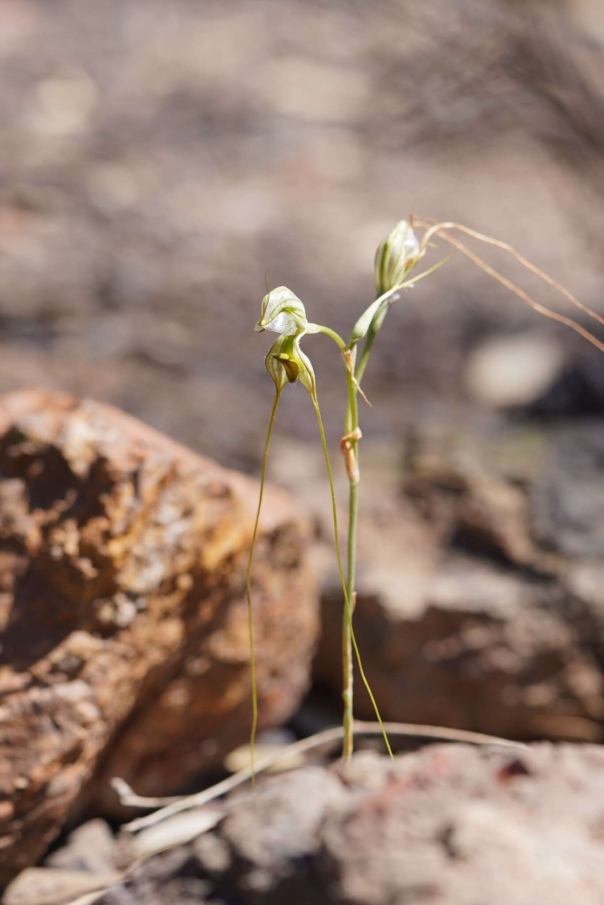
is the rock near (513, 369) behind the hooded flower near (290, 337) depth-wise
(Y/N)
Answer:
Y
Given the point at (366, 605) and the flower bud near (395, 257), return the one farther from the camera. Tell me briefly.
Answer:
The point at (366, 605) is further.
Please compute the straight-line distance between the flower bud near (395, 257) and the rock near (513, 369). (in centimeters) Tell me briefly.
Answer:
I'd say 25.3 cm.
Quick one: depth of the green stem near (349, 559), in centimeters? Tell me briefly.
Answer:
The depth is 19.1 cm.
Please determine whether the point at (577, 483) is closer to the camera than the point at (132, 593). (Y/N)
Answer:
N
